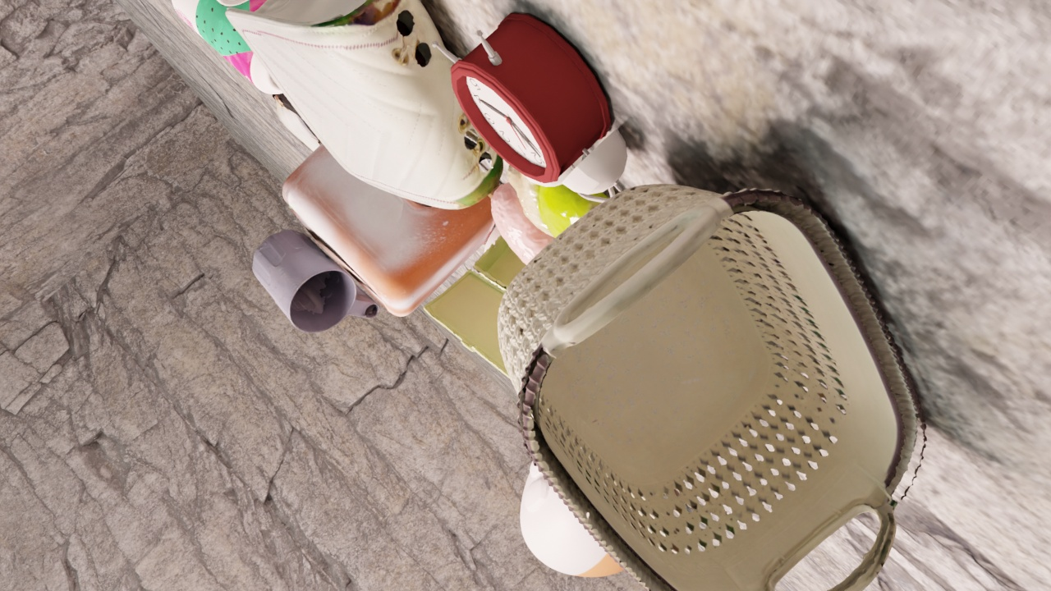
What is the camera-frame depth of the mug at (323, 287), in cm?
89.1
